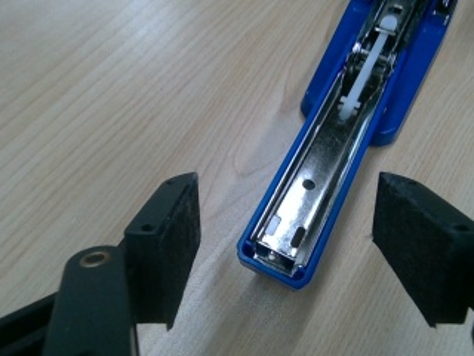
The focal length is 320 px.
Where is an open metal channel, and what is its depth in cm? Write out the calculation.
Position in the image: (313, 198)
Endpoints: (315, 117), (365, 143)
Span in the image = √((365 - 315)² + (143 - 117)²) = 56 px
True span ≈ 2.1 cm
Depth = focal length × true span / span in the image = 320 × 2.1 / 56 = 12.0 cm
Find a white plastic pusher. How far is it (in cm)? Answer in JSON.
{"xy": [363, 77], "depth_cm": 13.3}
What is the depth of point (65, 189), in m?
0.154
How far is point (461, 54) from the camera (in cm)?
18.2
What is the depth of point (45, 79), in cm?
18.5
